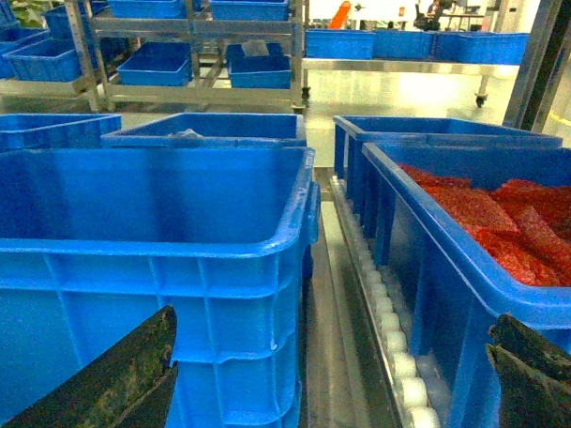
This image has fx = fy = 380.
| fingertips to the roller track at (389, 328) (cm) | 35.9 |
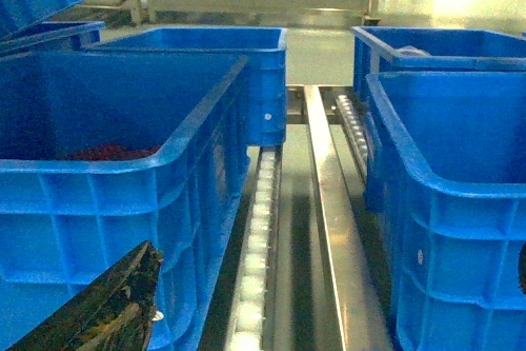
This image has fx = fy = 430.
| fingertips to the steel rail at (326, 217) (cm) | 40.7 |
